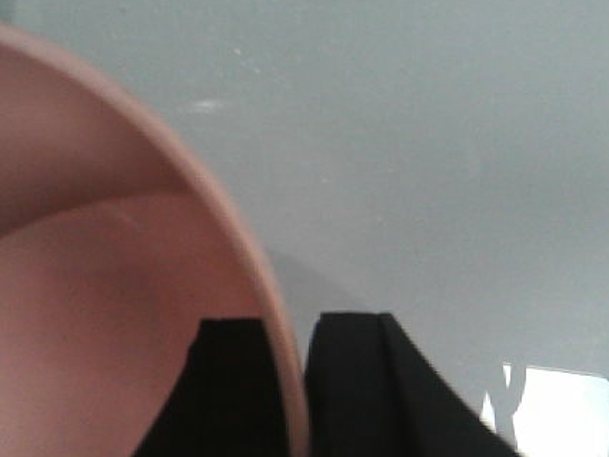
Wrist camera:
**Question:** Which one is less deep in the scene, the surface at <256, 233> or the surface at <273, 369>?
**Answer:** surface at <273, 369>

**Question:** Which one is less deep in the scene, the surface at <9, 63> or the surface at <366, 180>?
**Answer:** surface at <9, 63>

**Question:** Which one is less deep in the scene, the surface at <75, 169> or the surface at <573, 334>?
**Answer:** surface at <75, 169>

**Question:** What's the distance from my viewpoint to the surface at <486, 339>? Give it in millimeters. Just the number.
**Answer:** 182

